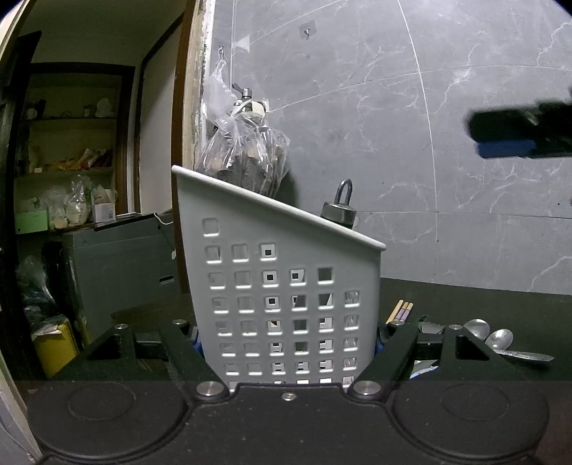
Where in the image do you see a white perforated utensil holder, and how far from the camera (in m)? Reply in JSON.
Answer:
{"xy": [286, 286], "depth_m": 0.096}

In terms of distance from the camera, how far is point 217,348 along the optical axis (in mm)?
100

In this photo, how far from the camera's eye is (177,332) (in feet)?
0.318

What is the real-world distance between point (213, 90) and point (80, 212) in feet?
4.513

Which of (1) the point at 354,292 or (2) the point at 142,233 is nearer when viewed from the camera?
(1) the point at 354,292

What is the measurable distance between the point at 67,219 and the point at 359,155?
1798 mm

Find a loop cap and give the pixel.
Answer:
[340, 211]

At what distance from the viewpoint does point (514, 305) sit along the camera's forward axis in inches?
12.36

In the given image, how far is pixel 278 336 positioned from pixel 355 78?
24.59 inches

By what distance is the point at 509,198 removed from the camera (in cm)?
36.1

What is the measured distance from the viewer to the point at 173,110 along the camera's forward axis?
2.590ft

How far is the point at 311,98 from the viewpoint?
608 millimetres

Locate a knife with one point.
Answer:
(526, 355)

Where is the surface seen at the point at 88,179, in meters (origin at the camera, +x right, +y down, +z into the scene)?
(-1.363, -0.476, 1.416)

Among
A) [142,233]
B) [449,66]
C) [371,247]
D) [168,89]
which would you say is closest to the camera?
[371,247]

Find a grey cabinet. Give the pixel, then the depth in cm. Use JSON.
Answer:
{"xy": [118, 264], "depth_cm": 91.2}

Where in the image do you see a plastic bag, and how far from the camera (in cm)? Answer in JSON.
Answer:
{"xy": [243, 150], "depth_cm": 52.7}

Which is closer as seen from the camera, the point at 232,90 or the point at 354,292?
the point at 354,292

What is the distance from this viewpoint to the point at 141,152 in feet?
4.922

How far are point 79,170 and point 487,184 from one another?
204.7 cm

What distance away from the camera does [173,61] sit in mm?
1129

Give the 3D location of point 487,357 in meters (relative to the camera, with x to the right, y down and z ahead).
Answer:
(0.066, 0.036, 0.065)
